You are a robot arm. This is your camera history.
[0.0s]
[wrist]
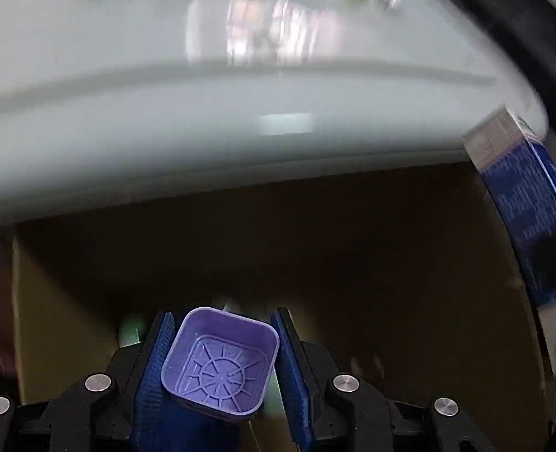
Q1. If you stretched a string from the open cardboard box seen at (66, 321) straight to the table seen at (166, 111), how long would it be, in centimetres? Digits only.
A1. 18.6

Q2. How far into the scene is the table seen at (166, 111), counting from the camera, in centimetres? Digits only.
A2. 16.1

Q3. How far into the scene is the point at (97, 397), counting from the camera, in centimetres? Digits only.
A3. 6.3

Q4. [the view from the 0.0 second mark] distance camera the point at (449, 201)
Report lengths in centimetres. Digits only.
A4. 29.1

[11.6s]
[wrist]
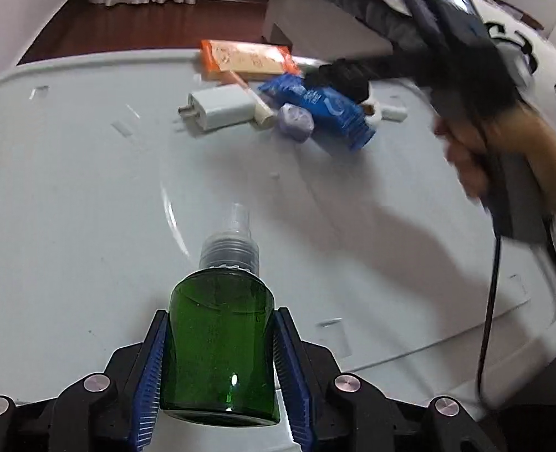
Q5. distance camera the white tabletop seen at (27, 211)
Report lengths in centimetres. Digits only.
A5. 19.3

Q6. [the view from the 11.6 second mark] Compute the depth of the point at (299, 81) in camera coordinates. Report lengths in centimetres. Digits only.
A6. 33.2

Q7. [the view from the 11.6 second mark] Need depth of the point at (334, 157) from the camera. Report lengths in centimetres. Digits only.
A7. 31.1

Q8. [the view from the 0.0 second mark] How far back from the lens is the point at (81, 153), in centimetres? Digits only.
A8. 13.9

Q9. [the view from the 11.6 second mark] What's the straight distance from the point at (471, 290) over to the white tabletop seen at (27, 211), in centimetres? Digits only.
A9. 35.2

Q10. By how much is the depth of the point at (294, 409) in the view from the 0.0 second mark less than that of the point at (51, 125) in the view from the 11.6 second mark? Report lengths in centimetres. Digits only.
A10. 17.2

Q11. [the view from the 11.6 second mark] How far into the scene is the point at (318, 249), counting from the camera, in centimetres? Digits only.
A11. 23.8

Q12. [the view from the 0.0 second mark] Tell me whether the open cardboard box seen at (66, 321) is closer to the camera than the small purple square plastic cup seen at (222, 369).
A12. No.

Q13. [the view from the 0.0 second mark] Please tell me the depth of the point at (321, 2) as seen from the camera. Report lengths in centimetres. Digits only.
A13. 26.2

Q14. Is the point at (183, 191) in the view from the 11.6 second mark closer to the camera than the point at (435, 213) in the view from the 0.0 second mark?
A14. Yes.

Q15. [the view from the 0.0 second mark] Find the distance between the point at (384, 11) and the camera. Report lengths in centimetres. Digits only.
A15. 28.4

